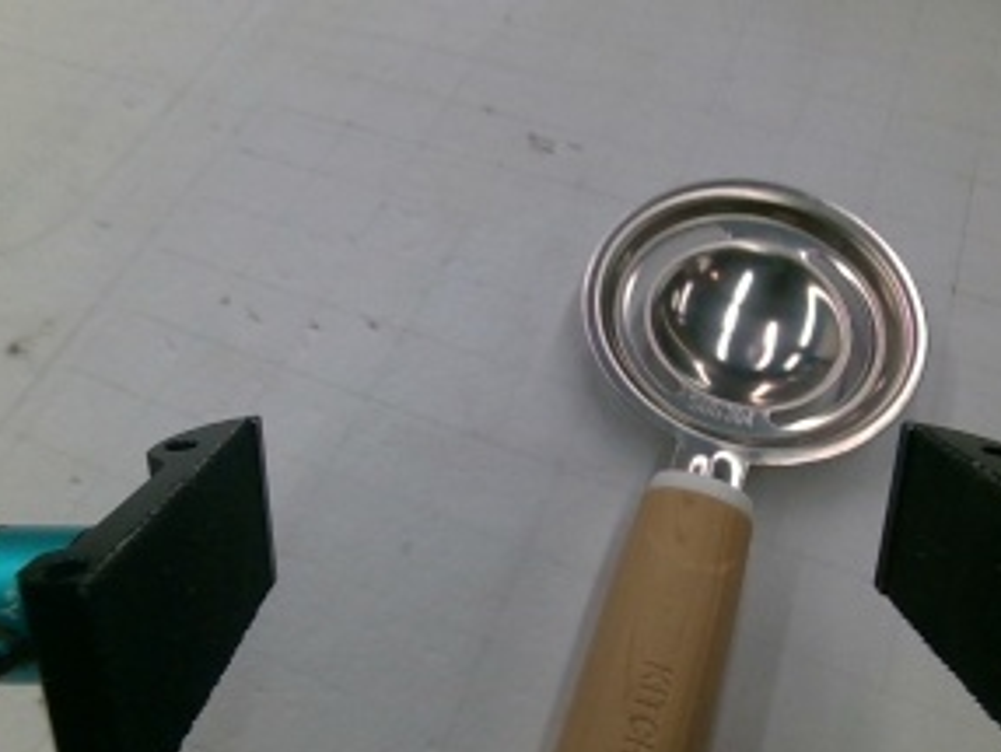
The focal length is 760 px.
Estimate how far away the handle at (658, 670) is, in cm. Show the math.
Actual size ≈ 2.2 cm
Edge pixels: (590, 649), (717, 688)
Apparent size = sqrt((717 - 590)^2 + (688 - 649)^2) = 133 px
Depth = focal length * actual size / apparent size = 760 * 2.2 / 133 = 12.6 cm
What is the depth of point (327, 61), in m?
0.24
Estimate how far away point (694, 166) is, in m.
0.21
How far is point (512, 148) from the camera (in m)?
0.21
